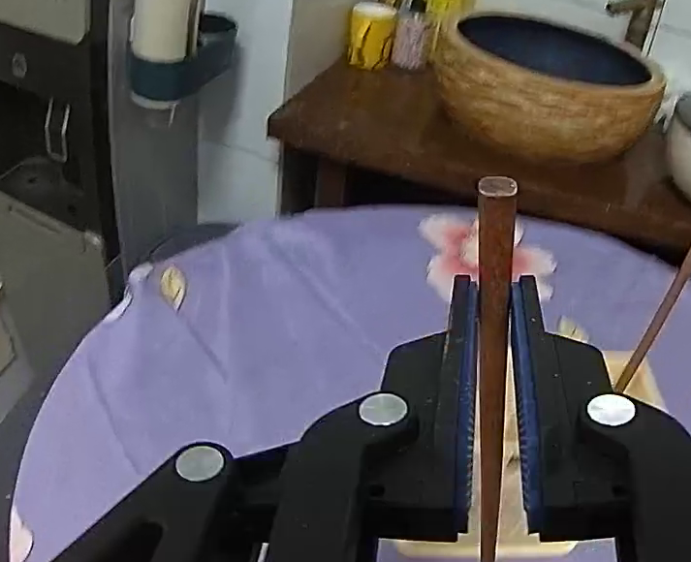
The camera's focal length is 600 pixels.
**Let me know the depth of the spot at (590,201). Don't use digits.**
seventy-eight centimetres

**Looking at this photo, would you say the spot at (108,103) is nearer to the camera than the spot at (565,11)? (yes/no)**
yes

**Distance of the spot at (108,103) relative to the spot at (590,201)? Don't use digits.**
sixty-nine centimetres

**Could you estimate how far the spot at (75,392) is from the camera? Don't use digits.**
forty-six centimetres

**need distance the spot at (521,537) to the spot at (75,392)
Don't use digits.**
thirty-six centimetres

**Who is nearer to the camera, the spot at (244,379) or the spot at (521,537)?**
the spot at (521,537)

